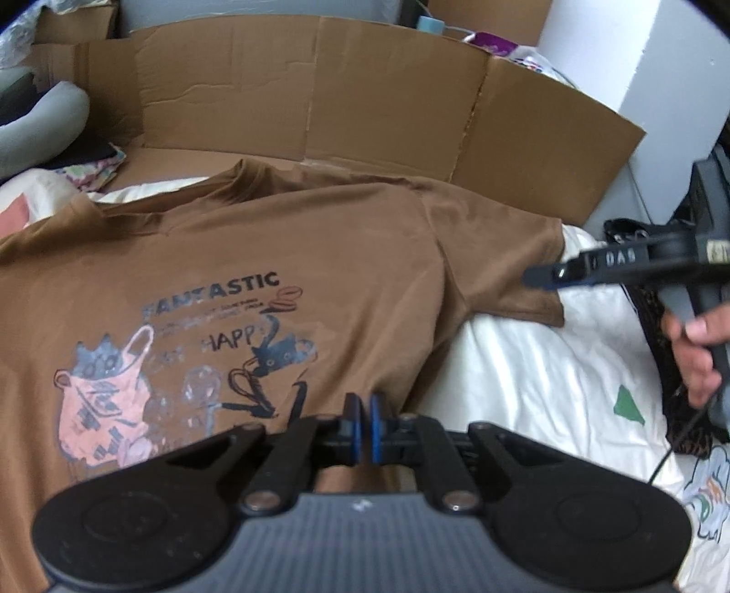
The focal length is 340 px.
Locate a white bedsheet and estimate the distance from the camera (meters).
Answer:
(524, 373), 0.255 meters

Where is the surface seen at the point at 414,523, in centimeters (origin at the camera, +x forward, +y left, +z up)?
(5.2, -0.9, -3.7)

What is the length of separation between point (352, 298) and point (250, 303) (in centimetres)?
8.2

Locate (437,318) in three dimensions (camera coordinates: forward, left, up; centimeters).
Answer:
(26.1, -5.8, 0.1)

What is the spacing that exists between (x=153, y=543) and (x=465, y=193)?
0.447m

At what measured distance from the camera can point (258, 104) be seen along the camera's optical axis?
388 millimetres

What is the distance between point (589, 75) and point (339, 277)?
19.54 inches

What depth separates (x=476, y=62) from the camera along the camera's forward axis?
30.3cm

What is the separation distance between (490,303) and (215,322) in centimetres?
23.4

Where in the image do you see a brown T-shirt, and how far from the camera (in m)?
(320, 236), 0.312 m

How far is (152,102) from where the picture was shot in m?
0.373

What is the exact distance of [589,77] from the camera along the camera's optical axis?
320 mm

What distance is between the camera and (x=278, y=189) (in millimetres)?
330

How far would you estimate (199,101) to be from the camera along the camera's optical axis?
1.253 ft

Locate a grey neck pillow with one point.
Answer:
(41, 123)

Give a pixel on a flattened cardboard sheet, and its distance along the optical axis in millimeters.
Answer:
(320,91), 371 millimeters

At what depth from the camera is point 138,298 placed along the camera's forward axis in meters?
0.232

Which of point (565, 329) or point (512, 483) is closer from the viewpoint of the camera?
point (512, 483)

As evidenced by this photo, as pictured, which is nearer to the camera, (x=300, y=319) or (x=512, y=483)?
(x=512, y=483)

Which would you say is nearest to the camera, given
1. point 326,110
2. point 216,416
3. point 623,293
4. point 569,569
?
point 569,569

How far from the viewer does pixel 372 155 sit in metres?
0.434
